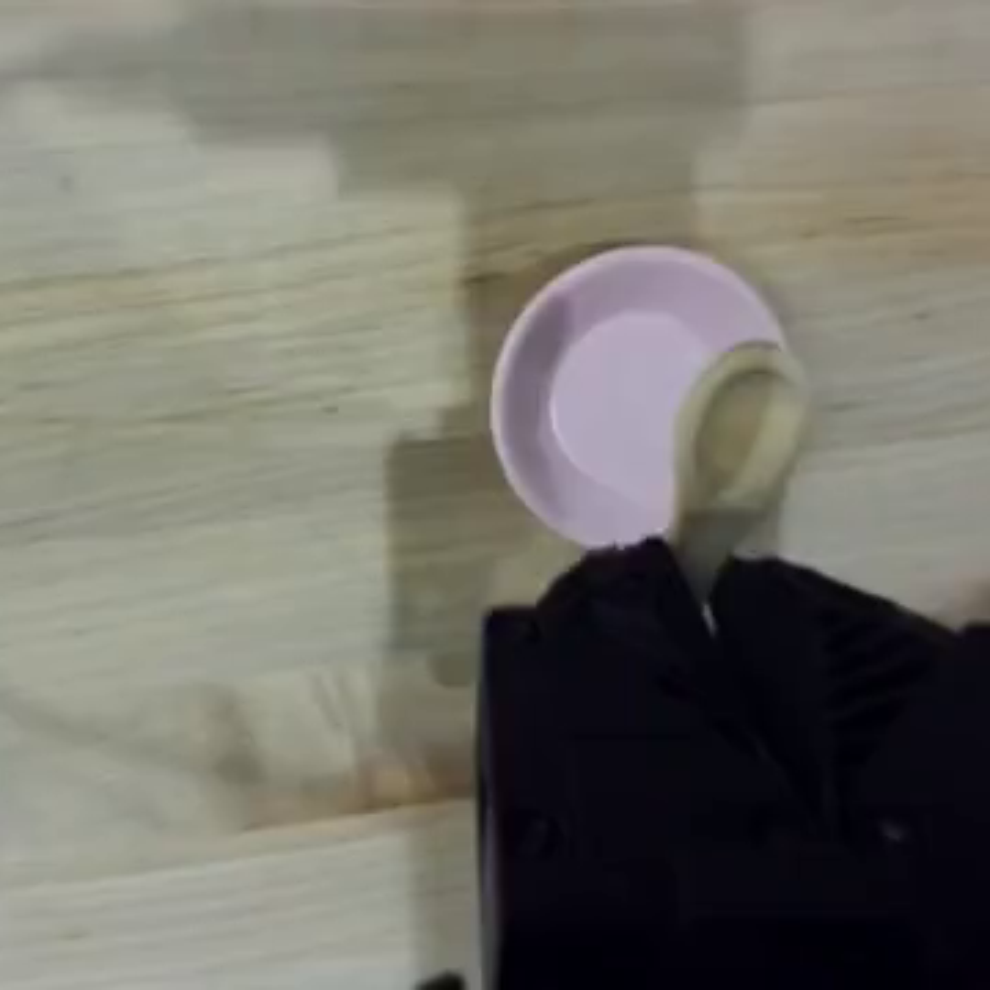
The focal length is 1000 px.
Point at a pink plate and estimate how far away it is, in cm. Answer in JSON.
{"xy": [620, 334], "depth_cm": 25.6}
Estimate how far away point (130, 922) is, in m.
0.286
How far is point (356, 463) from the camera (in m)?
0.262
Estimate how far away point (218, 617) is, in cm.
26.8
